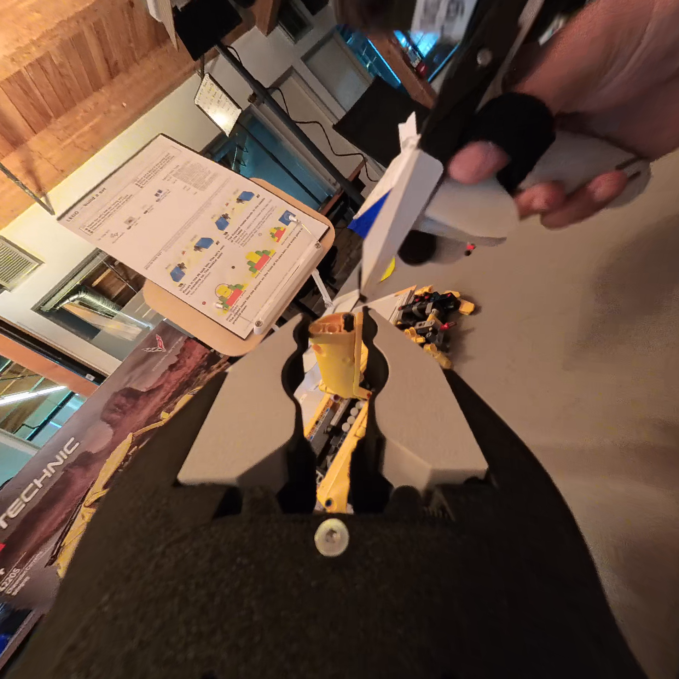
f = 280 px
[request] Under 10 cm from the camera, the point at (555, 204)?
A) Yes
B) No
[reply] B
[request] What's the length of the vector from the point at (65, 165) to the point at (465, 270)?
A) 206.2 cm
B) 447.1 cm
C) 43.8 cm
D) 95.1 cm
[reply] B
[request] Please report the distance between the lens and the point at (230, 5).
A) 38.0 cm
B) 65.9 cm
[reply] B
